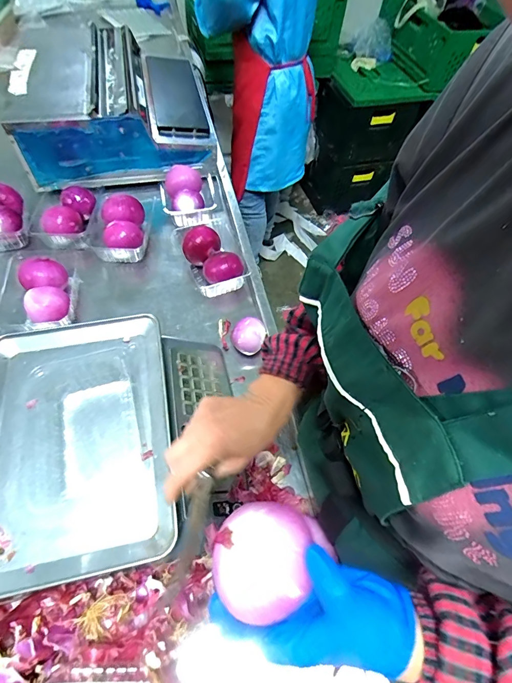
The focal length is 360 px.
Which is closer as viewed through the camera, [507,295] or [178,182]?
[507,295]

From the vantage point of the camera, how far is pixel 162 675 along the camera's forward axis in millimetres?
359

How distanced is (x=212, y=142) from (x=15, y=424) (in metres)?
0.761

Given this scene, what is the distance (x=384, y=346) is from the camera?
24.3 cm

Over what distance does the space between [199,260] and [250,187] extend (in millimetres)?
763

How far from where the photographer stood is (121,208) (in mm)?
738

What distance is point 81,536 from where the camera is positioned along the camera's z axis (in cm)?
39.8

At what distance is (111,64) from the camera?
1.012 meters

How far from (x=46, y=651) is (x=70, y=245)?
0.672 metres

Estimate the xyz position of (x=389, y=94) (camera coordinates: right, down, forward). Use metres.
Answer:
(0.662, -1.220, 1.768)

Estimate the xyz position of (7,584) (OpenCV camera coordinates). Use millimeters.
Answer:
(-255, 251, 368)

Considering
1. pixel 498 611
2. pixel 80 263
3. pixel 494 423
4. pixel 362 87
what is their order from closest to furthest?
pixel 494 423 → pixel 498 611 → pixel 80 263 → pixel 362 87

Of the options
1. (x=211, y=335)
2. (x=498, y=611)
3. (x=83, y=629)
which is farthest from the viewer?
(x=211, y=335)

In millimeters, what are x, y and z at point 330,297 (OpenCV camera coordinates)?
(63, -37, 302)

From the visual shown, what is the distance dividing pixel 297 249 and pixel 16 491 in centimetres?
167.9

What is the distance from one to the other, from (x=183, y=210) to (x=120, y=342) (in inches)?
14.90

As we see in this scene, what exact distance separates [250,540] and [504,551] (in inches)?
5.77

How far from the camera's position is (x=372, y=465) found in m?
0.269

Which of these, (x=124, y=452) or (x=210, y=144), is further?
(x=210, y=144)

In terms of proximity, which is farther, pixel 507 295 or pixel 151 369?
pixel 151 369

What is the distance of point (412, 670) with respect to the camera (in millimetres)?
243

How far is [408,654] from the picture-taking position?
24.6 cm

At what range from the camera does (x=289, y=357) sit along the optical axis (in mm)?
386
